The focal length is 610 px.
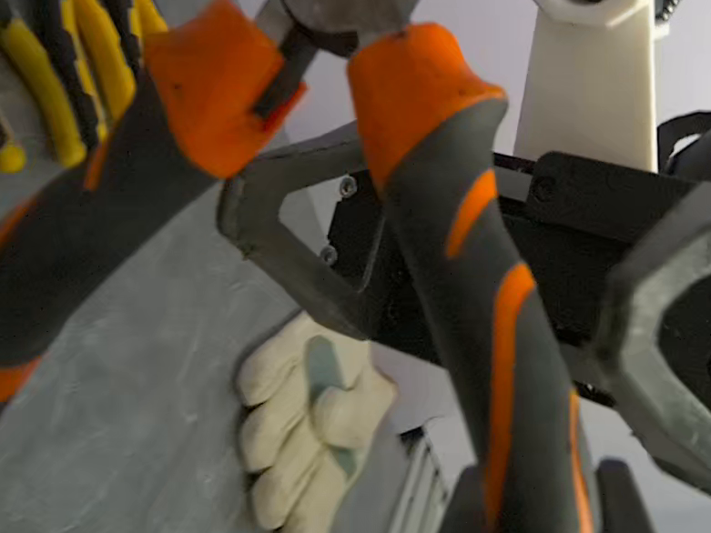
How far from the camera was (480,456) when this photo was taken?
2.71 inches

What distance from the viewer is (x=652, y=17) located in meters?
0.139

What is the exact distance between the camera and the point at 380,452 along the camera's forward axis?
654 millimetres

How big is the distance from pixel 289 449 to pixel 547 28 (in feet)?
1.262

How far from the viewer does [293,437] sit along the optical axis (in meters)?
0.494

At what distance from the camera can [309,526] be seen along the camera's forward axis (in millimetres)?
477

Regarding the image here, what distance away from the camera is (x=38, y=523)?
331mm

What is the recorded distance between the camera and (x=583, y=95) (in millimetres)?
149

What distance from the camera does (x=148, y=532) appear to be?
381mm

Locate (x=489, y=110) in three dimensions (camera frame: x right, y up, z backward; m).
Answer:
(0.017, 0.018, -0.075)

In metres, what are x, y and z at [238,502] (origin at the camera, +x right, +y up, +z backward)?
(-0.064, -0.133, -0.449)

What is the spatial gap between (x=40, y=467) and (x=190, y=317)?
12.9 centimetres

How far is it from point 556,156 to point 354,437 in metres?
0.446

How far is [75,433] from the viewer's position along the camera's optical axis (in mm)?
357

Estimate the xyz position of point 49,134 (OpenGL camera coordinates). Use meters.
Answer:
(-0.160, 0.072, -0.387)
